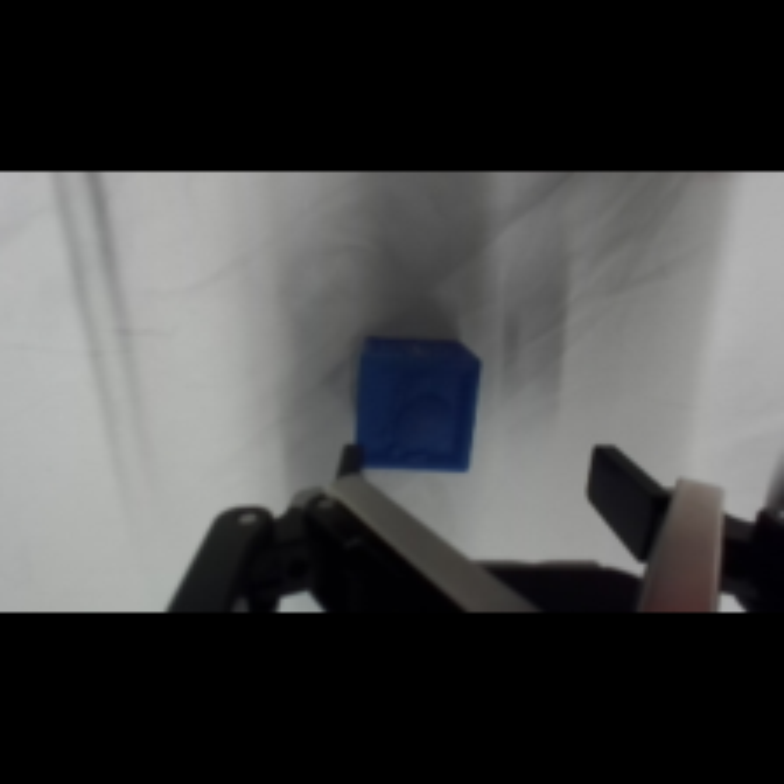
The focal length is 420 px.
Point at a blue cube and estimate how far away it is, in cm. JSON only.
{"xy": [418, 404], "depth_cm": 19.5}
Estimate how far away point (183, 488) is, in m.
0.26
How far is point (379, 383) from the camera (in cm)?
19.1
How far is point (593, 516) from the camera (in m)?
0.27
